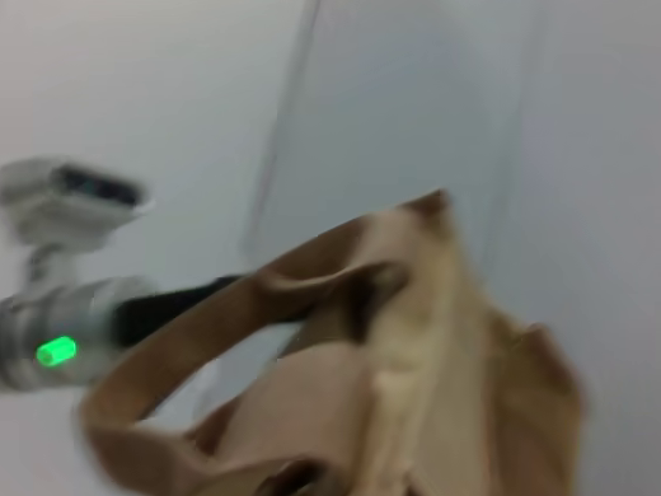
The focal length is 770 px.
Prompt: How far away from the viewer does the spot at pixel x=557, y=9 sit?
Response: 0.835 metres.

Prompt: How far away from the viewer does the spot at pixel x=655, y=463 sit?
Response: 0.631 metres.

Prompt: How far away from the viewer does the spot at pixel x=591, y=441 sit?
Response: 0.669 metres.

